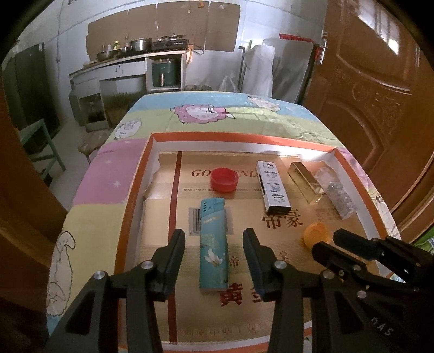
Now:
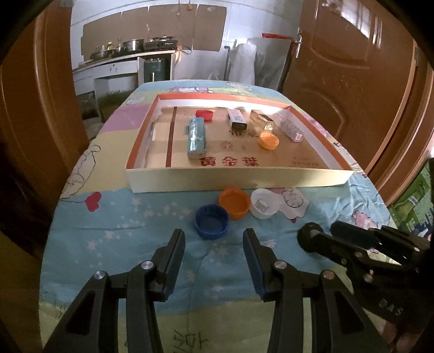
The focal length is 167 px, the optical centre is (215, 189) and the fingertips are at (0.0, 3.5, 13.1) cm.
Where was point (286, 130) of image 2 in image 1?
[336, 201]
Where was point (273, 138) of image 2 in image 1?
[323, 232]
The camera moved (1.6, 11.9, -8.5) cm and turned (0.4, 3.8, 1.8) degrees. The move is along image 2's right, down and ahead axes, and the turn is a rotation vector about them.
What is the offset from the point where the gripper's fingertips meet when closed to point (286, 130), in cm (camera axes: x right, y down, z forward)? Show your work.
In image 1: (336, 201)
Lens distortion: too large to triangulate
Estimated depth ≈ 27.2 cm
Right of the camera ≈ 13.1 cm
Down from the camera ≈ -10.8 cm
Offset = (right, down, depth) - fingertips = (13.1, -10.8, 27.2) - (0.0, 3.5, 13.1) = (13.1, -14.3, 14.1) cm
Would the fingertips close on that exact spot? no
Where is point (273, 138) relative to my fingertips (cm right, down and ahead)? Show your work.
In image 1: (323, 232)
Lens distortion: too large to triangulate
Estimated depth ≈ 23.2 cm
Right of the camera ≈ 8.7 cm
Down from the camera ≈ -7.7 cm
Offset = (right, down, depth) - fingertips = (8.7, -7.7, 23.2) - (0.0, 3.5, 13.1) = (8.7, -11.2, 10.1) cm
Would the fingertips close on that exact spot? no
